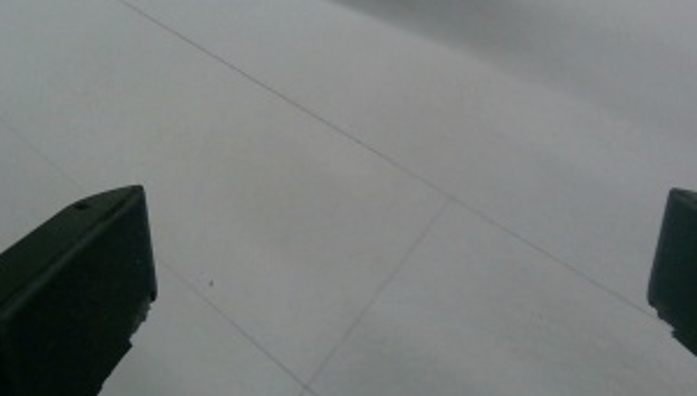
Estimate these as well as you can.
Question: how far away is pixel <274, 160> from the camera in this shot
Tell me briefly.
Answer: Estimated at 22.7 centimeters.

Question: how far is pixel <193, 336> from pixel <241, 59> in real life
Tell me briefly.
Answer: Approximately 13.9 centimeters.

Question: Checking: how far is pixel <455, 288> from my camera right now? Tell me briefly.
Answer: Approximately 19.2 centimeters.

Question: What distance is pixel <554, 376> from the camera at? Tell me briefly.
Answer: It's 17.5 centimeters away.

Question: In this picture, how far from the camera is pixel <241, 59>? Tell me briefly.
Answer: About 25.7 centimeters from the camera.

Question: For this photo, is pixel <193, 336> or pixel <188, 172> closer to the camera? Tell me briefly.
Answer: I'd say pixel <193, 336>.

